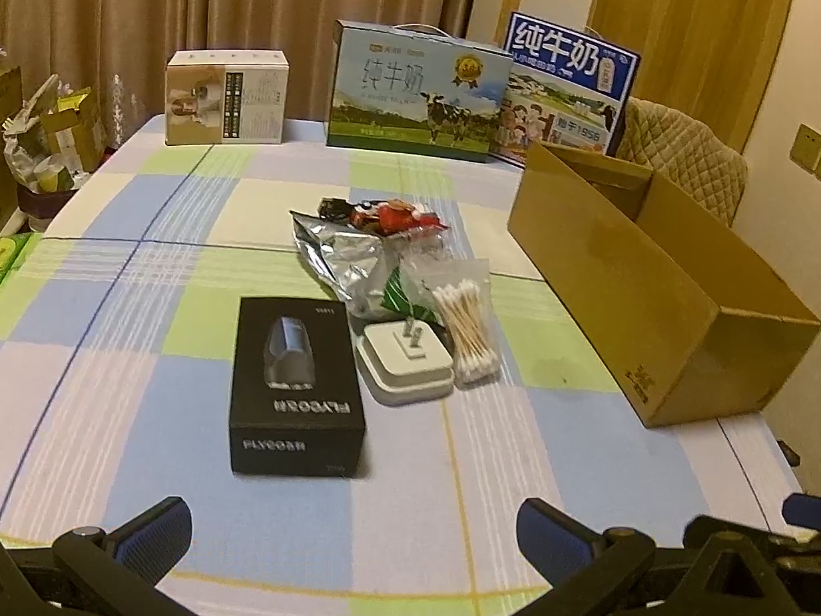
### What does the black shaver box measure across? Report lengths in inches. Leave out the unit.
3.0

### How far back from the lens is the black shaver box? Report lengths in inches. Leave out the unit.
10.8

